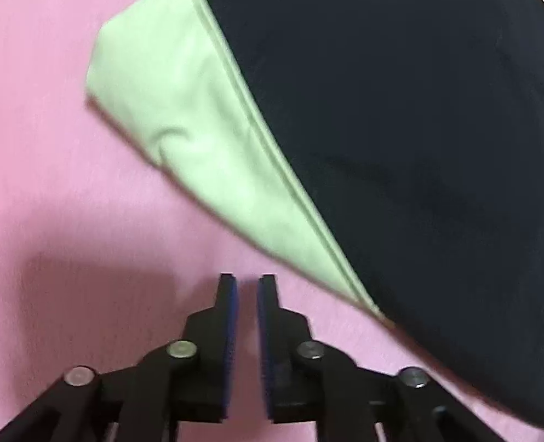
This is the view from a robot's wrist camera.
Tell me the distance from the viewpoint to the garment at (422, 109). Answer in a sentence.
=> The garment at (422, 109) sits about 149 millimetres away.
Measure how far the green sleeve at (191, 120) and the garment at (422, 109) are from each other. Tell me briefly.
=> ~113 millimetres
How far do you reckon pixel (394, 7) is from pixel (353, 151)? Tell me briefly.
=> Around 84 millimetres, point to point.
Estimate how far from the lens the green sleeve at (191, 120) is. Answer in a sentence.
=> The green sleeve at (191, 120) sits about 148 millimetres away.
